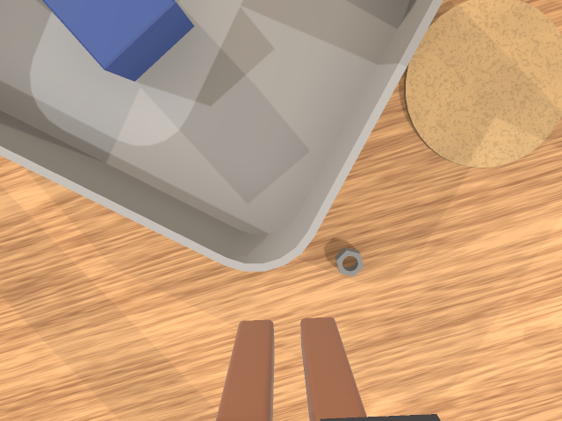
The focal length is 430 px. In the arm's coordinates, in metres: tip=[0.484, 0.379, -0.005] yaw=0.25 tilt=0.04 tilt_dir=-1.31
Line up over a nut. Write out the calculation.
Nut: pixel (355, 267)
Spot straight below the gripper: (284, 260)
Error right in the image ~ 0.047 m
Error up in the image ~ -0.026 m
Image right, in the arm's axes = (cos(yaw), sin(yaw)) = (cos(0.25), sin(0.25)) = (0.969, 0.247)
Image up, in the arm's axes = (-sin(yaw), cos(yaw)) = (-0.247, 0.969)
Move = error right * image right + error up * image up = 0.047 * (0.969, 0.247) + (-0.026) * (-0.247, 0.969) = (0.052, -0.014) m
Target = tip + move = (0.484, 0.379) + (0.052, -0.014) = (0.536, 0.365) m
Length of the move = sqrt(0.052**2 + (-0.014)**2) = 0.054 m
Lined up before the move (within 0.02 m)? 0.054 >= 0.02, so no
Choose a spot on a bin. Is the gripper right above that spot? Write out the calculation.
Bin: pixel (212, 117)
Spot straight below the gripper: (284, 260)
Error right in the image ~ -0.041 m
Error up in the image ~ 0.075 m
Image right, in the arm's axes = (cos(yaw), sin(yaw)) = (cos(0.25), sin(0.25)) = (0.969, 0.247)
Image up, in the arm's axes = (-sin(yaw), cos(yaw)) = (-0.247, 0.969)
Move = error right * image right + error up * image up = -0.041 * (0.969, 0.247) + 0.075 * (-0.247, 0.969) = (-0.058, 0.063) m
Target = tip + move = (0.484, 0.379) + (-0.058, 0.063) = (0.426, 0.442) m
Length of the move = sqrt((-0.058)**2 + 0.063**2) = 0.086 m
Lined up (within 0.02 m)? 0.086 >= 0.02, so no
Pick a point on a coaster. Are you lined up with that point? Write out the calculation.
Coaster: pixel (486, 82)
Spot straight below the gripper: (284, 260)
Error right in the image ~ 0.130 m
Error up in the image ~ 0.089 m
Image right, in the arm's axes = (cos(yaw), sin(yaw)) = (cos(0.25), sin(0.25)) = (0.969, 0.247)
Image up, in the arm's axes = (-sin(yaw), cos(yaw)) = (-0.247, 0.969)
Move = error right * image right + error up * image up = 0.130 * (0.969, 0.247) + 0.089 * (-0.247, 0.969) = (0.104, 0.118) m
Target = tip + move = (0.484, 0.379) + (0.104, 0.118) = (0.588, 0.497) m
Length of the move = sqrt(0.104**2 + 0.118**2) = 0.157 m
Lined up (within 0.02 m)? 0.157 >= 0.02, so no
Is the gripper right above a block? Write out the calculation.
Block: pixel (124, 31)
Spot straight below the gripper: (284, 260)
Error right in the image ~ -0.075 m
Error up in the image ~ 0.116 m
Image right, in the arm's axes = (cos(yaw), sin(yaw)) = (cos(0.25), sin(0.25)) = (0.969, 0.247)
Image up, in the arm's axes = (-sin(yaw), cos(yaw)) = (-0.247, 0.969)
Move = error right * image right + error up * image up = -0.075 * (0.969, 0.247) + 0.116 * (-0.247, 0.969) = (-0.101, 0.094) m
Target = tip + move = (0.484, 0.379) + (-0.101, 0.094) = (0.383, 0.473) m
Length of the move = sqrt((-0.101)**2 + 0.094**2) = 0.138 m
Lined up (within 0.02 m)? 0.138 >= 0.02, so no
